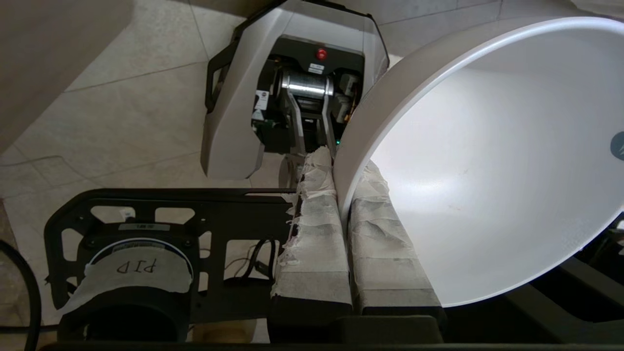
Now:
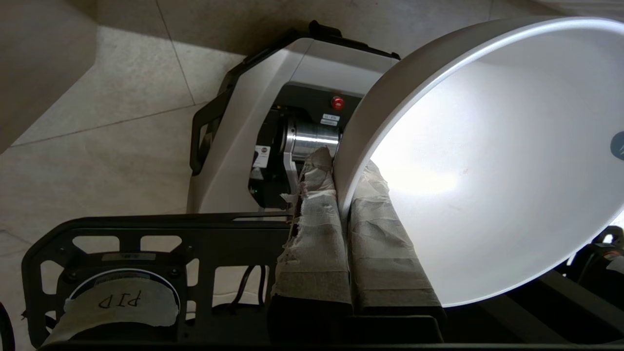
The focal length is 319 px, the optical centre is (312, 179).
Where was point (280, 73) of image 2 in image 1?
[274, 28]
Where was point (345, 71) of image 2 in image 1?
[327, 27]
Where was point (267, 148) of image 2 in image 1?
[266, 93]
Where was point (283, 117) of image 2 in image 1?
[280, 69]
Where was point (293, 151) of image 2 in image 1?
[287, 98]
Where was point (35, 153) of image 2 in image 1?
[81, 98]
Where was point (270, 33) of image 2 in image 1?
out of view
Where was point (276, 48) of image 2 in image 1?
[272, 7]
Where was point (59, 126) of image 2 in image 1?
[101, 76]
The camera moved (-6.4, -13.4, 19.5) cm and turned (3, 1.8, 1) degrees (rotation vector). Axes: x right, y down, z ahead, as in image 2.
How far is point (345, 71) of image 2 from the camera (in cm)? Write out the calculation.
Match in image 1: (327, 27)
Lens distortion: small
Corrected for the turn = (327, 27) rotated by (-3, -1.8, -1) degrees = (314, 47)
Shift in x = 314 − 345 = -31 px
Pixels from centre = 314 − 312 = 2 px
Depth = (focal length × move right − pixels from centre × move ahead) ÷ shift = (319 × (-6.4) − 2 × 19.5) ÷ (-31) = (-2041.6 − 39) ÷ (-31) = -2080.6 ÷ (-31) = 67.1 cm
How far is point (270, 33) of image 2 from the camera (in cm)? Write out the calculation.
Match in image 1: out of view, so can't triangulate
Depth by eye ≈ 82.8 cm
